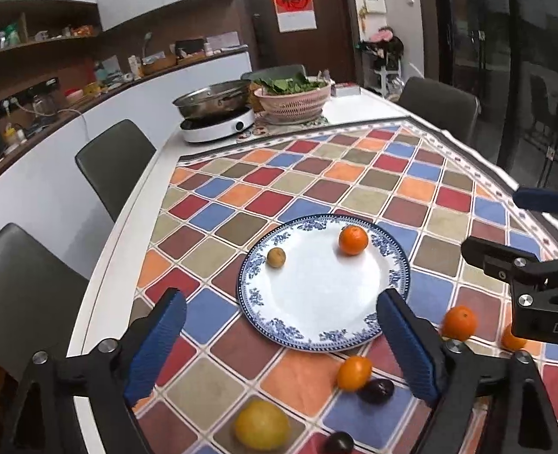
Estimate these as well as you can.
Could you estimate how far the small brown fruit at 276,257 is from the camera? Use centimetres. 35.4 centimetres.
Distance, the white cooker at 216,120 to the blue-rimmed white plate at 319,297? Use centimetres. 65.6 centimetres.
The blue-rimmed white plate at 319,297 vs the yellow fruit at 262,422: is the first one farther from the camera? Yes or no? Yes.
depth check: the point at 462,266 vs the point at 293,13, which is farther The point at 293,13.
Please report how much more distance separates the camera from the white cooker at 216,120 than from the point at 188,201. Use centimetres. 22.1 centimetres.
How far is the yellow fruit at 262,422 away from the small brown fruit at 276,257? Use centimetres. 21.3 centimetres.
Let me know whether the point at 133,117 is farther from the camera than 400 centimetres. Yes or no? No.
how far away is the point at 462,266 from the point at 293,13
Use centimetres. 241.9 centimetres.
